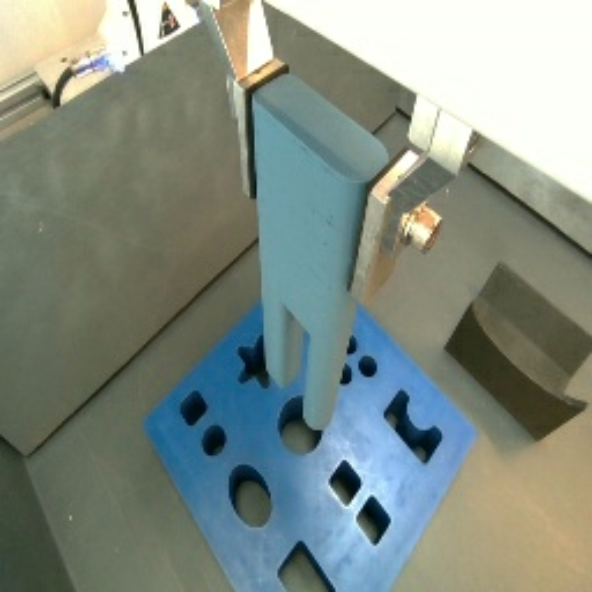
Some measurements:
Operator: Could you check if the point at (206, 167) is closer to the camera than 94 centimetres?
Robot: Yes
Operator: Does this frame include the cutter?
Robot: No
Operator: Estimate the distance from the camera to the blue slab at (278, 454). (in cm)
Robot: ~34.2 centimetres
